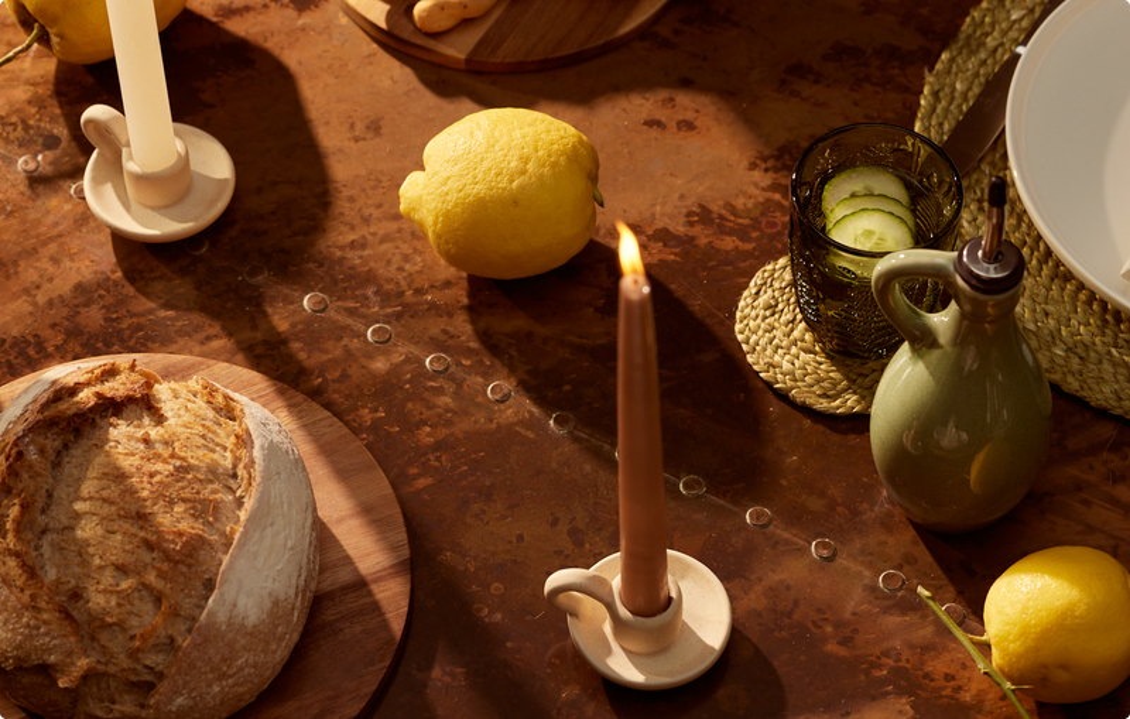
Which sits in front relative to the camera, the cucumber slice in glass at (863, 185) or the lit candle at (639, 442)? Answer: The lit candle is in front.
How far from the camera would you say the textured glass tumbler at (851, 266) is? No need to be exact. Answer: It's about 79 centimeters away.
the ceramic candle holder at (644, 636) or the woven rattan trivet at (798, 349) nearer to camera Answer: The ceramic candle holder is closest.
